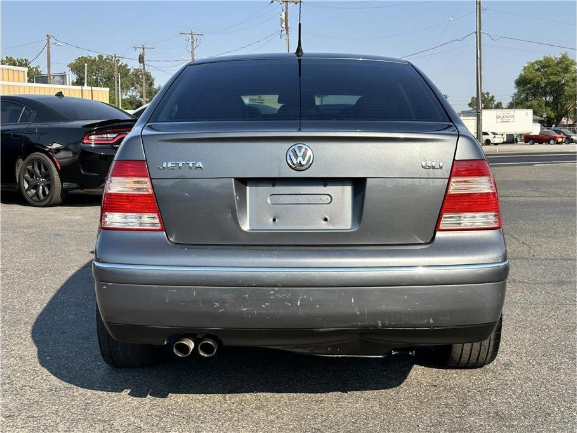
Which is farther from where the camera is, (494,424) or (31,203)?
(31,203)

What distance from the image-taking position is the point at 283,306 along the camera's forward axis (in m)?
2.60

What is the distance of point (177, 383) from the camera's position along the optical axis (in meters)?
3.27

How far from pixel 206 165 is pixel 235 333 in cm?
69

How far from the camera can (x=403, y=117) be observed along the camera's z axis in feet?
9.78

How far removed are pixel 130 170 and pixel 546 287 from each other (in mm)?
3688

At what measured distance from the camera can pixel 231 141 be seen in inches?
106

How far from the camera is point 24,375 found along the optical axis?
11.1 feet

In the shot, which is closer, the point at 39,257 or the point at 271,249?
the point at 271,249

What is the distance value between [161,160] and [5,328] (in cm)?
210

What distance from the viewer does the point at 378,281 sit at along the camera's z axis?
2.59 meters

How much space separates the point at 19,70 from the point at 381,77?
40848 millimetres

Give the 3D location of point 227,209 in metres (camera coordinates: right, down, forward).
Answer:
(-0.25, -0.03, 2.69)

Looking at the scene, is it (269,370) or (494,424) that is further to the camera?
(269,370)

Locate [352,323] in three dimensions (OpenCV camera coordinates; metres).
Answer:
(0.25, 0.42, 2.62)

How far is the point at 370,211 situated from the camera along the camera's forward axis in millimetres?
2684

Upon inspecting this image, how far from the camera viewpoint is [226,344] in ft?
9.07

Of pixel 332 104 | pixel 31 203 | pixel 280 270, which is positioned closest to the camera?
pixel 280 270

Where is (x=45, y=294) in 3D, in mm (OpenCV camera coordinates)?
(-1805, 577, 4933)

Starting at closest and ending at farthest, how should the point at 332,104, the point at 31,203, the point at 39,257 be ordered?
the point at 332,104 → the point at 39,257 → the point at 31,203

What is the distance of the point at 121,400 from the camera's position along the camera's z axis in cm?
308

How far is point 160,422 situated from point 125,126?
250 inches

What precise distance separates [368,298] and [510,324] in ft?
6.65
